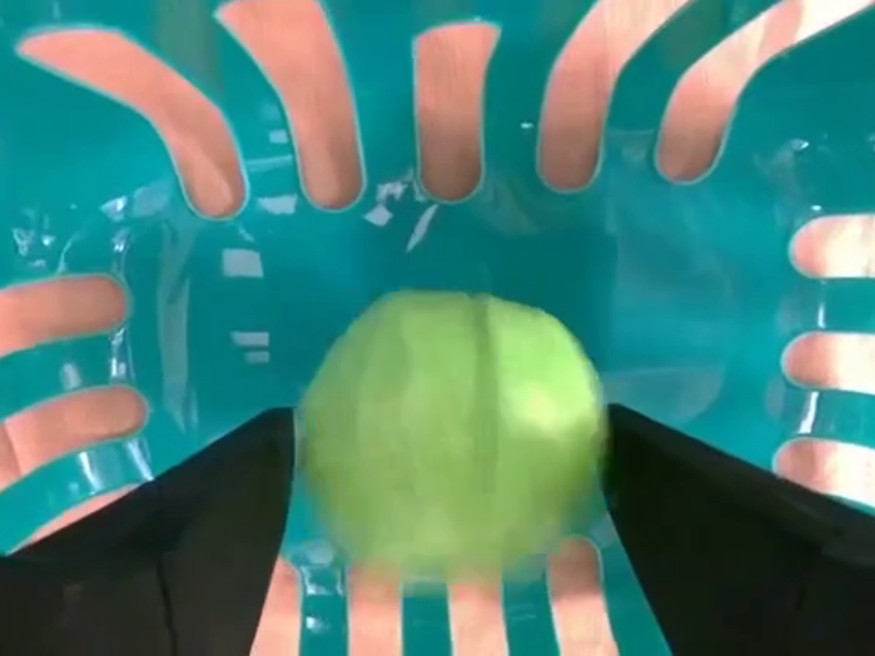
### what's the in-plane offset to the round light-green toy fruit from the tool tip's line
0.1 inches to the left; 0.4 inches up

